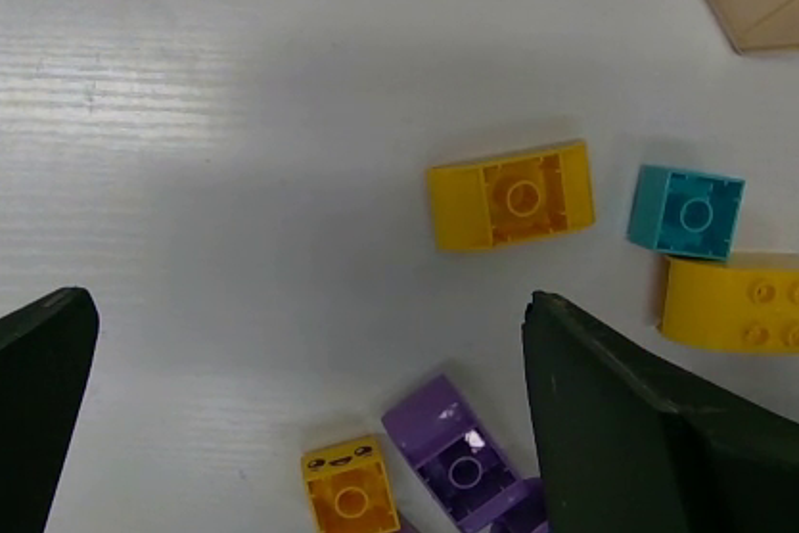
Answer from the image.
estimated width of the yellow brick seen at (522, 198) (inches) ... 1.3
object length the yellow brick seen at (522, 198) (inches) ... 2.3
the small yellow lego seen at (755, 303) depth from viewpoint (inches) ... 10.7
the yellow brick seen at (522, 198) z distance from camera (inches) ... 11.1
